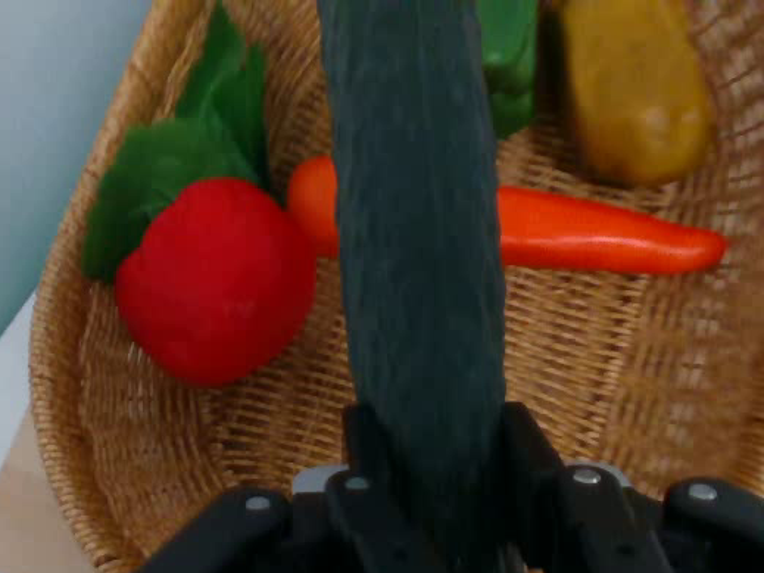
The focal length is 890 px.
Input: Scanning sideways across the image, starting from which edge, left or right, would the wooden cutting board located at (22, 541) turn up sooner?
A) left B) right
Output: A
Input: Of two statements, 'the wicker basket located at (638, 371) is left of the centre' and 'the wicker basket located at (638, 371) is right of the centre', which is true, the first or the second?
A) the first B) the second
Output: B
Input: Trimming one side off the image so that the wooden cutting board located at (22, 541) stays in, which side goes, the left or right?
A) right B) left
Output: A
